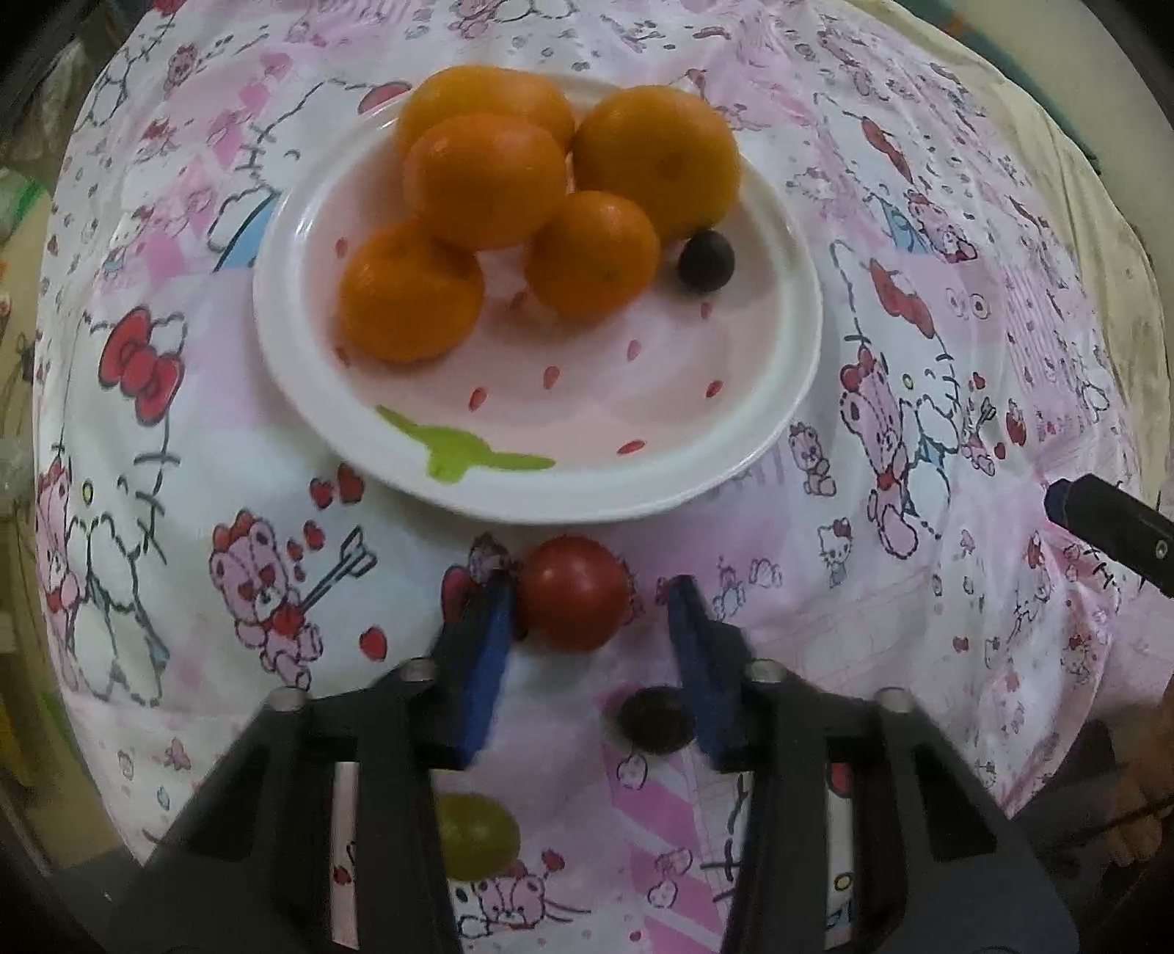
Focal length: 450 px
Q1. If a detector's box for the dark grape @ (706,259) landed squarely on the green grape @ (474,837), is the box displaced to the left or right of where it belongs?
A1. left

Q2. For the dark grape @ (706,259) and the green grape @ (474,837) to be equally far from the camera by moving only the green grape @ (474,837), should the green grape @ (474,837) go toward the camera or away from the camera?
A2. away from the camera

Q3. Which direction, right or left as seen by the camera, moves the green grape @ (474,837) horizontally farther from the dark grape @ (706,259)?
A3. left

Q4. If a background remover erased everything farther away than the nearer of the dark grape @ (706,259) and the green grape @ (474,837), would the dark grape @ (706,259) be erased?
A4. yes

